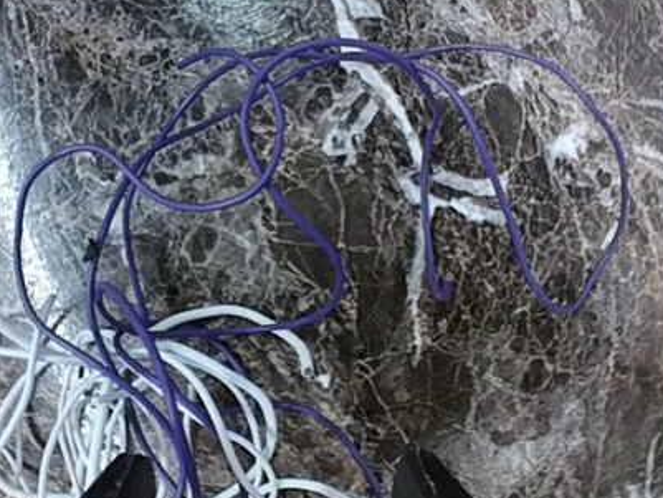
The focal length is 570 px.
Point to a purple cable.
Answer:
(329,43)

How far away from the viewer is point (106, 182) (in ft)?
0.516

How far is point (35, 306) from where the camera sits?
0.158m

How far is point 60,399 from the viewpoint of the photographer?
158mm

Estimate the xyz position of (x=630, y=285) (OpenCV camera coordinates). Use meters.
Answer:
(0.093, 0.013, 0.160)

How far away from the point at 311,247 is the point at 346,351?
1.22 inches

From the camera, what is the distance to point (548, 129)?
6.26 inches

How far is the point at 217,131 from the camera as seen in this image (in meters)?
0.157

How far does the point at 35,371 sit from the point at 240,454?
69mm

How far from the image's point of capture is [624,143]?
6.27 inches

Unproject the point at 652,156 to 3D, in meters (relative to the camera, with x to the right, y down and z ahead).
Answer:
(0.103, -0.027, 0.160)

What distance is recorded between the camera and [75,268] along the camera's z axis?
15.8cm

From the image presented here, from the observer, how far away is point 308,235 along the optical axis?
6.24 inches

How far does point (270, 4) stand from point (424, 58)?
4.9 centimetres

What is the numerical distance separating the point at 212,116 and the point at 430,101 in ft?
0.205
